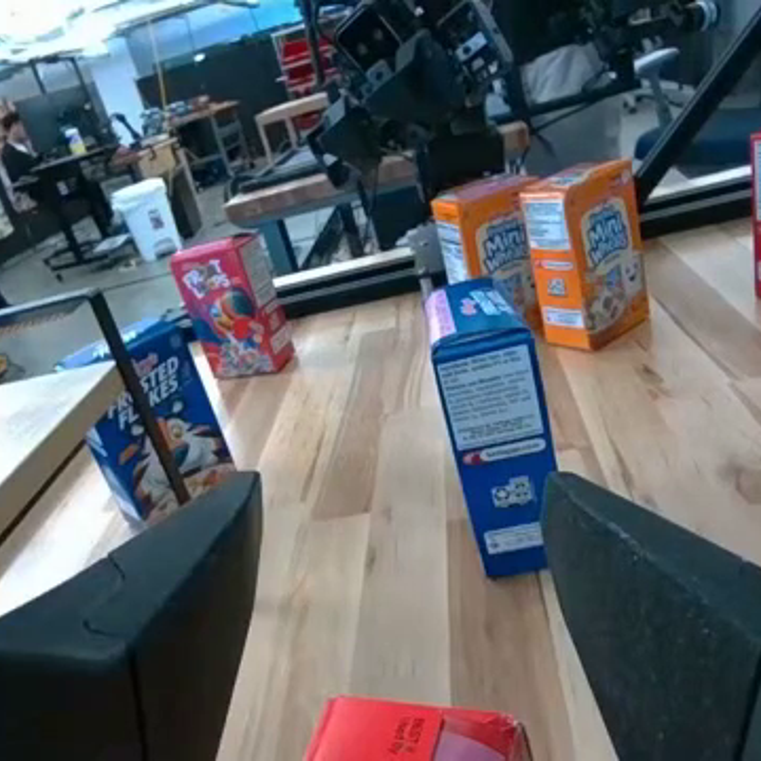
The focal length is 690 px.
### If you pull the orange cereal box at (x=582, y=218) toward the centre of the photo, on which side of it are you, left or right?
left

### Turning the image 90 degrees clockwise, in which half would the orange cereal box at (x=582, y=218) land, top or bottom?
bottom

